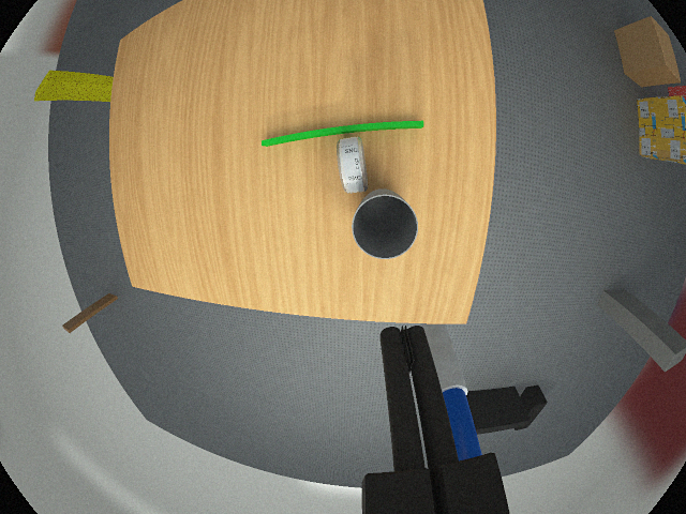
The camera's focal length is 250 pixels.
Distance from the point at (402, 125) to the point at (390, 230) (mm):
176 millimetres
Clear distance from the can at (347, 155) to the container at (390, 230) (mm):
6 millimetres
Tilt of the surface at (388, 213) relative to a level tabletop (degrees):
0°
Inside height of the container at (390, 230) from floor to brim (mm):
126 millimetres
